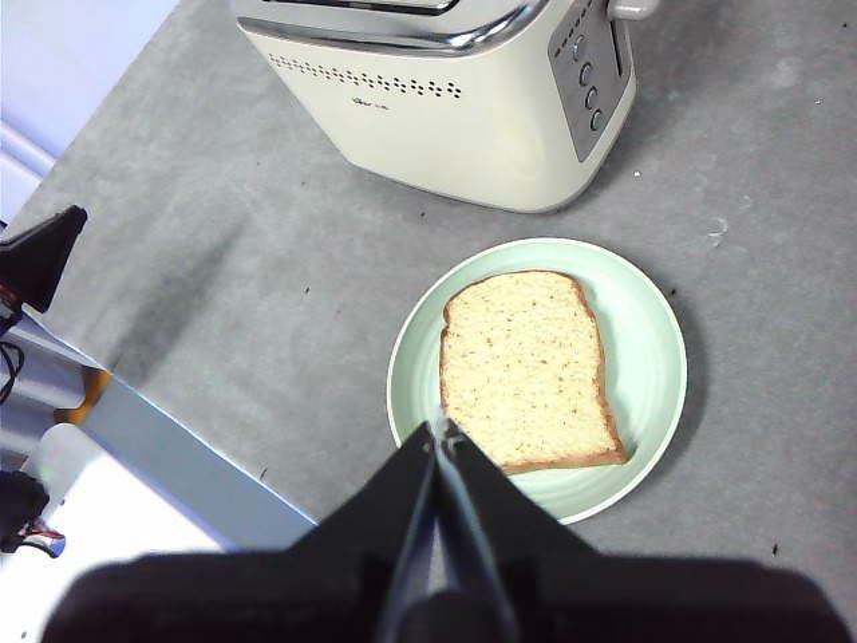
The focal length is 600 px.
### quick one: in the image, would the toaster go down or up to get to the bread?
down

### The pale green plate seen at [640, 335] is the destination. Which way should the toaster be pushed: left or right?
right

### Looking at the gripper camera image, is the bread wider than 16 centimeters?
no

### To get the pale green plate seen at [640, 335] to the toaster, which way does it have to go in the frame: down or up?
up

